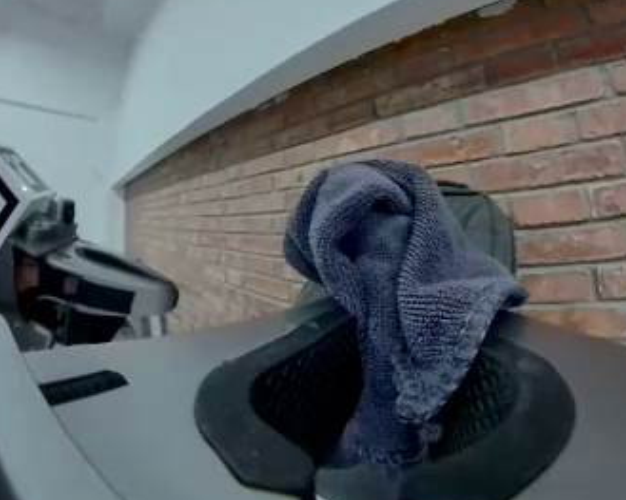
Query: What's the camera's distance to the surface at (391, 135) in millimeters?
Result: About 511 mm.
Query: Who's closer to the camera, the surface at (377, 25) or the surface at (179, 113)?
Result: The surface at (377, 25).
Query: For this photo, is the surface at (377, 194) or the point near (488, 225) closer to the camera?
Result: The surface at (377, 194).
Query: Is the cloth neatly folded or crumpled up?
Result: The cloth is crumpled and draped loosely.
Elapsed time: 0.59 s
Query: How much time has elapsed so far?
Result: 0.59 seconds
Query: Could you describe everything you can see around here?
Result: A dark bluish-grey cloth hangs bunched up over a black, textured part of a grey surface in the foreground. Behind it is a dark, rounded object against a red brick wall with a pale surface above. On the left there is some grey and black equipment with a small greenish light.
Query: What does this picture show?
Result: It shows a crumpled blue-grey cloth in front of a brick wall, with grey and black equipment off to the left.
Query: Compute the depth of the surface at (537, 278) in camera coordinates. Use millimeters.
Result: About 355 mm.
